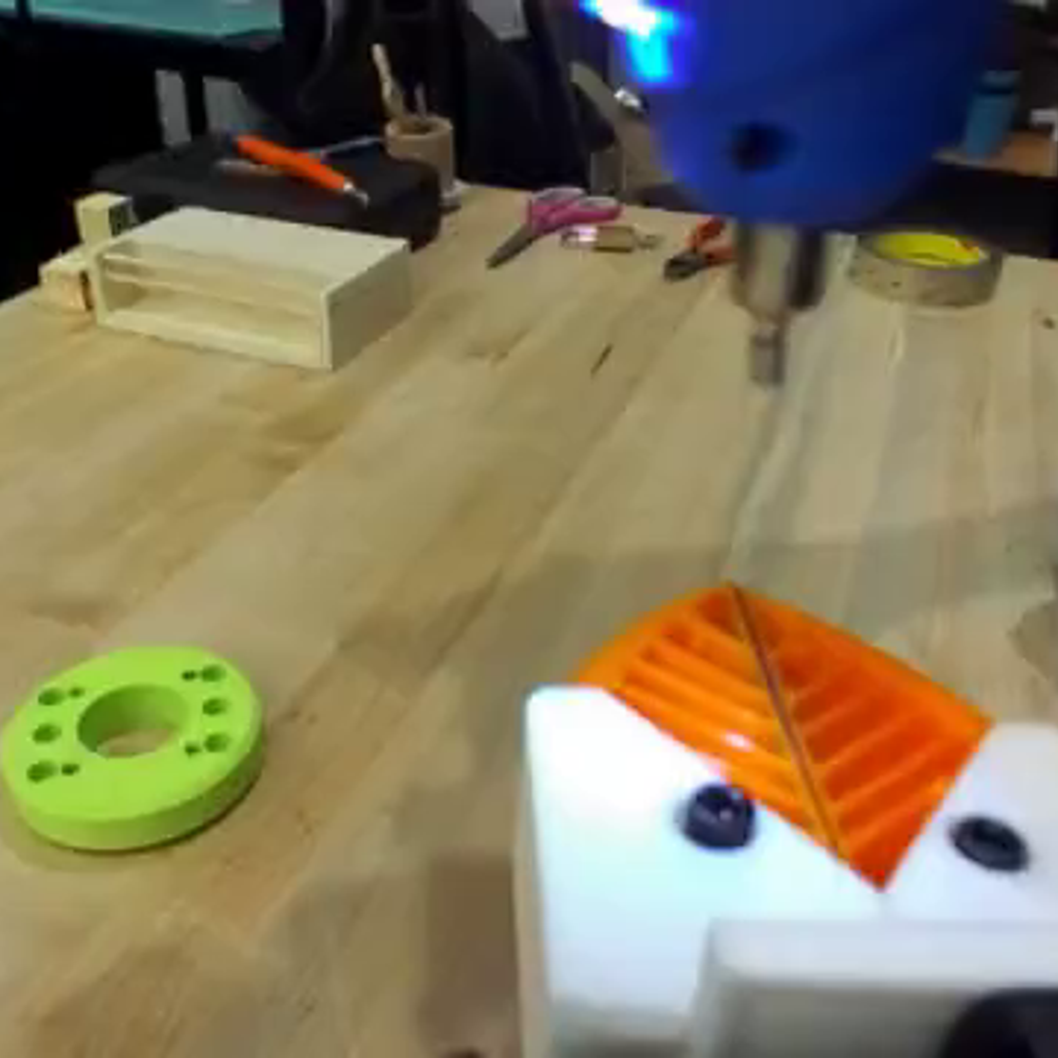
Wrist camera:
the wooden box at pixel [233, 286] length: 8.4 inches
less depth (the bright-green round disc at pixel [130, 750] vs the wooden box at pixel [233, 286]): the bright-green round disc
